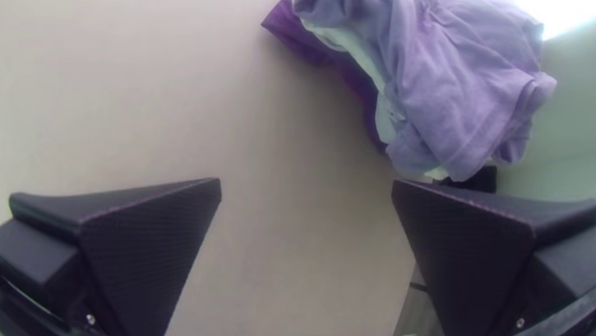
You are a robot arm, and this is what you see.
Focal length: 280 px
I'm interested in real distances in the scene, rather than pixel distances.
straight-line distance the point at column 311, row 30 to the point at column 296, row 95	8.1 cm
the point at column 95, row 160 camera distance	24.3 cm
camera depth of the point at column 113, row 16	25.0 cm
